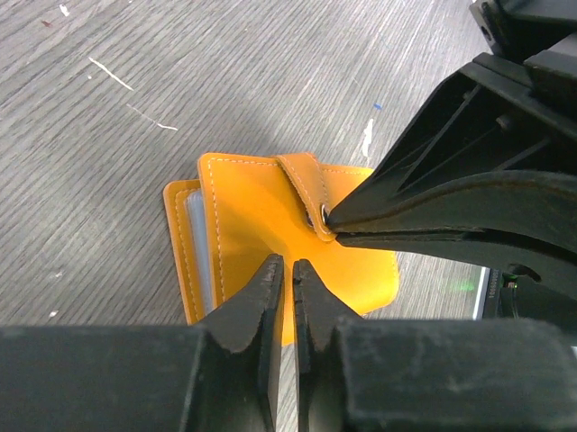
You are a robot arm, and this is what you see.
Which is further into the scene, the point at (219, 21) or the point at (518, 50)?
The point at (219, 21)
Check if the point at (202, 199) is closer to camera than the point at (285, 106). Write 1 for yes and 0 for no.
1
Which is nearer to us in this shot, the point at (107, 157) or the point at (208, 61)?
The point at (107, 157)
